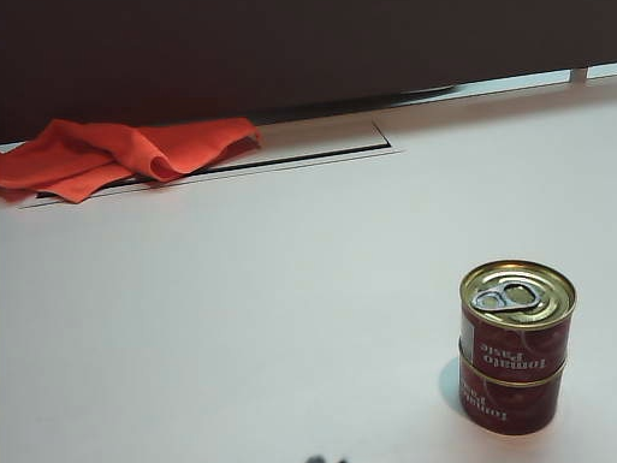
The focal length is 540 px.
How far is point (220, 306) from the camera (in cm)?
39.0
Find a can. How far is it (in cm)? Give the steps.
Pixel: (517, 302)
Endpoints: (515, 433), (519, 261)
Size in the image = sqrt((519 - 515)^2 + (433 - 261)^2) = 172 px
Actual size ≈ 8.8 cm
Depth = focal length * actual size / size in the image = 540 * 8.8 / 172 = 27.6 cm
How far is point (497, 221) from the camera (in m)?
0.469
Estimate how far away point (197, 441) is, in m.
0.291
